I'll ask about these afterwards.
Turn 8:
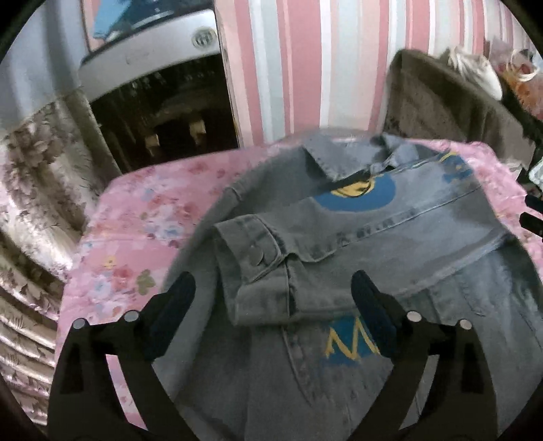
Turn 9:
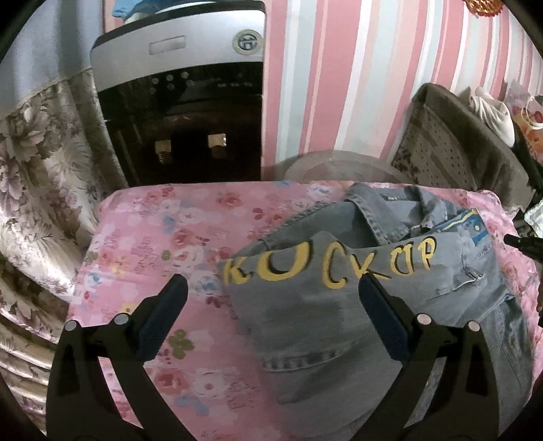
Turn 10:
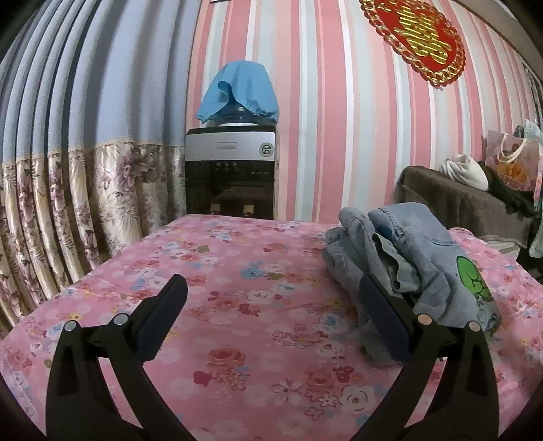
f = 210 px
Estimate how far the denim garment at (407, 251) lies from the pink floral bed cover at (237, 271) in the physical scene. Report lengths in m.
About 0.256 m
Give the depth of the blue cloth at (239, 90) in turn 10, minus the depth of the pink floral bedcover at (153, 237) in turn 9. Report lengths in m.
0.469 m
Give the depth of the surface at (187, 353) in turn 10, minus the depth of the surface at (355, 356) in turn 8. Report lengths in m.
0.042 m
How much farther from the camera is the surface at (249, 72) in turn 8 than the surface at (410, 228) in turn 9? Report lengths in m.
0.369 m
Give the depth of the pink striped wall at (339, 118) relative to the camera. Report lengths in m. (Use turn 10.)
About 0.917 m
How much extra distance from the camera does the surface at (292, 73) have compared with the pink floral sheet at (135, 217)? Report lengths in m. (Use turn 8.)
About 0.367 m
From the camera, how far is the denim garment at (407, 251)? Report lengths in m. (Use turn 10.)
About 0.207 m
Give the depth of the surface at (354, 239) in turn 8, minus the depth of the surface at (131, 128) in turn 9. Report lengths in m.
-0.159 m
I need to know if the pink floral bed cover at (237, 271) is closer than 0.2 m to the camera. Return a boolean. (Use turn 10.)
False
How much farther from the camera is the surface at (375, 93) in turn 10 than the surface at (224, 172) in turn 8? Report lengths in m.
0.535 m
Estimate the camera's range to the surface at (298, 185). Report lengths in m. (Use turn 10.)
About 1.046 m
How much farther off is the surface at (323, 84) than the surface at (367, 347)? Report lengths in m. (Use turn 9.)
About 0.460 m
